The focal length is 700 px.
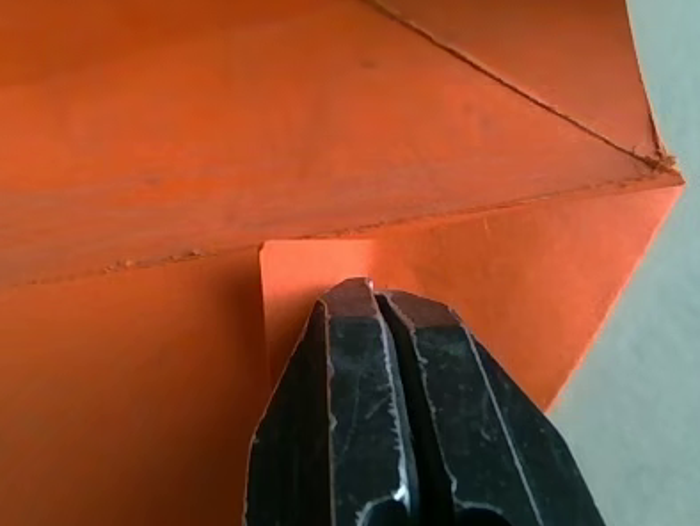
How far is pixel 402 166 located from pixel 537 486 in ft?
0.22

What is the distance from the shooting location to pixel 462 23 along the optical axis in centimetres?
12.6

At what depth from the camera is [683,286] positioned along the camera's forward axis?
0.11 m

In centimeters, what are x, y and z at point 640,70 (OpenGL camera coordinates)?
(5.4, 3.6, -12.8)

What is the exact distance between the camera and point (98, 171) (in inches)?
4.71

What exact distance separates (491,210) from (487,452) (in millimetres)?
55

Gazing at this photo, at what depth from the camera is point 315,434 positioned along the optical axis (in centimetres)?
6.5

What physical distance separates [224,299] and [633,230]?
67mm

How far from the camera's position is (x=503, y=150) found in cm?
11.7

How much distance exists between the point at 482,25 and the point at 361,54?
2.3cm

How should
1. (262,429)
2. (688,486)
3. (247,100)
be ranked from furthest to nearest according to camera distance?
(247,100) → (688,486) → (262,429)

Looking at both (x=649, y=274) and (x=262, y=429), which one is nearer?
(x=262, y=429)

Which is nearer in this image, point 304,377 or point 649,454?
point 304,377

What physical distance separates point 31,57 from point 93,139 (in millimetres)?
23

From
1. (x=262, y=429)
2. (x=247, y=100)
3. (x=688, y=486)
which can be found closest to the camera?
(x=262, y=429)

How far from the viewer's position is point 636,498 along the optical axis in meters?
0.10

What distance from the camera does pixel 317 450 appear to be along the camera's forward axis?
0.208 feet

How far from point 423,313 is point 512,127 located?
0.160 ft

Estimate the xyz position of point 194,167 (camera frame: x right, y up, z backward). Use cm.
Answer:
(-2.7, 1.7, -12.0)

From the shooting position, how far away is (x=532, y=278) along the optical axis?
107 millimetres

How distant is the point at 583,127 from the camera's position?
118 mm

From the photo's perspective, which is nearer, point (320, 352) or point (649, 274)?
point (320, 352)

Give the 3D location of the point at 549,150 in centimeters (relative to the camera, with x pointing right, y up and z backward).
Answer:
(3.4, 1.9, -11.7)
